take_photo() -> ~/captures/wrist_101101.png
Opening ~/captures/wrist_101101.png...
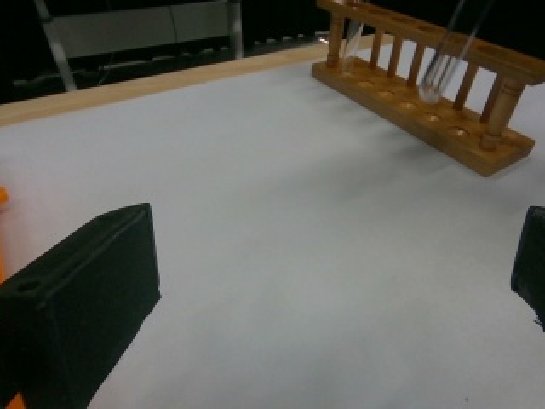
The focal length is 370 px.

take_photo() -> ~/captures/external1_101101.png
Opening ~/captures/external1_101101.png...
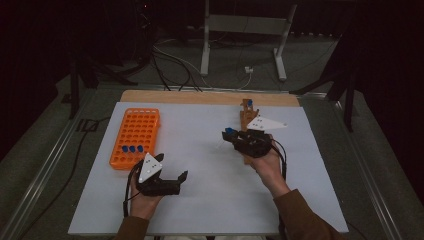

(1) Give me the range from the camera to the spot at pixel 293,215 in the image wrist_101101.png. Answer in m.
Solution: ~0.25 metres
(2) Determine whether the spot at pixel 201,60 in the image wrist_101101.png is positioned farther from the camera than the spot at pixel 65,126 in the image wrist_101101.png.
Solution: Yes
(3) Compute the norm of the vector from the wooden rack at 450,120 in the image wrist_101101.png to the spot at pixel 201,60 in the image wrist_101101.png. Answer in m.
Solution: ~1.99 metres
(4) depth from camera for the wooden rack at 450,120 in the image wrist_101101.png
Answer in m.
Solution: ~0.33 metres
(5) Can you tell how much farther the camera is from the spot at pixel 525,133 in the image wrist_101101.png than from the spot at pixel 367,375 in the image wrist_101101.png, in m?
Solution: ~0.17 metres
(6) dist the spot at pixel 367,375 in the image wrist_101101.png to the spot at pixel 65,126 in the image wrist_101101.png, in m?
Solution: ~0.32 metres
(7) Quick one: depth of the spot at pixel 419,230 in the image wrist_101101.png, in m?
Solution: ~0.24 metres
